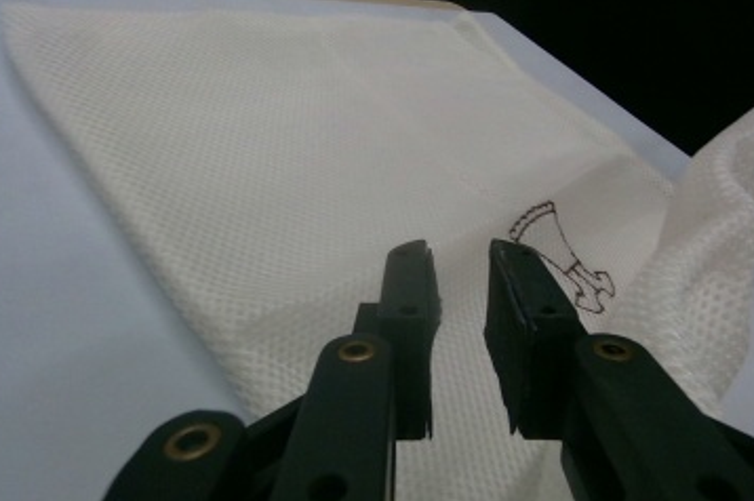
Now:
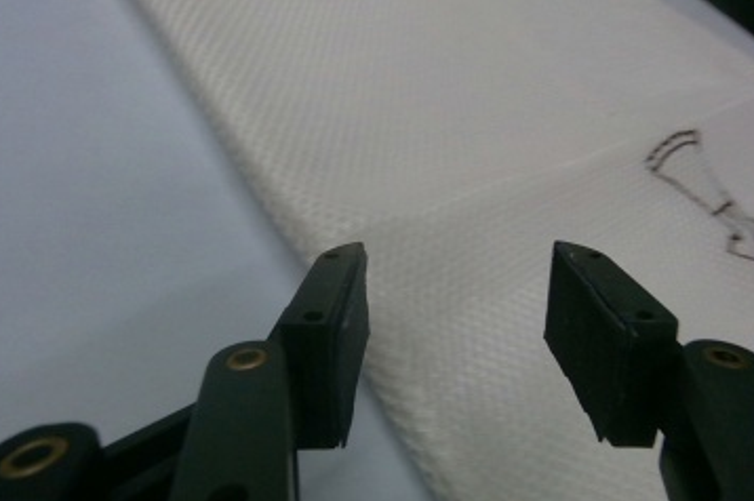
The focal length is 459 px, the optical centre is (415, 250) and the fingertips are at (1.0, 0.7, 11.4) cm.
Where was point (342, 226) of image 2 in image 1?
[240, 318]
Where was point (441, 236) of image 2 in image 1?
[327, 317]
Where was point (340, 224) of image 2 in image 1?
[238, 316]
